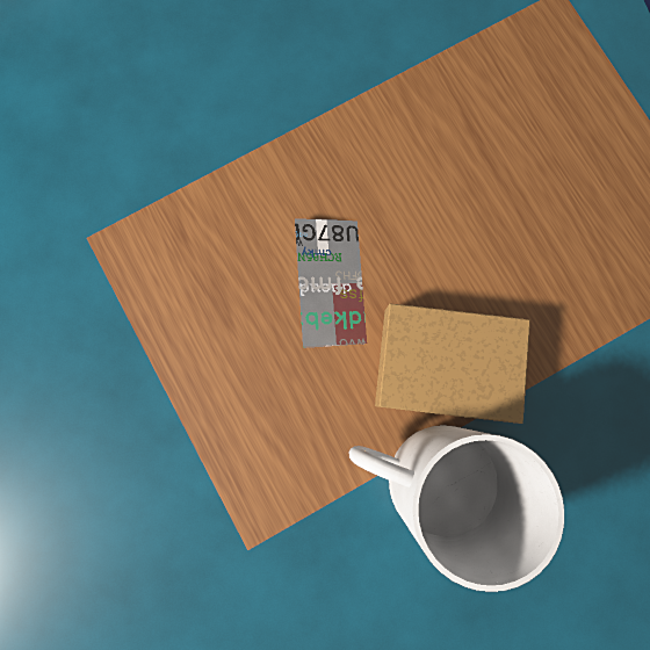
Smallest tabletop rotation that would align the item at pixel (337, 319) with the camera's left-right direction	86°
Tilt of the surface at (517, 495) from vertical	0°
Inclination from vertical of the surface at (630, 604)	90°
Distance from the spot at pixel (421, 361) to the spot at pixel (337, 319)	0.073 m
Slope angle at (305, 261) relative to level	18°
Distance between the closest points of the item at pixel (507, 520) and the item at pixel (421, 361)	0.008 m
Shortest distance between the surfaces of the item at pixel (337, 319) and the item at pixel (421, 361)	0.011 m
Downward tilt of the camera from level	82°
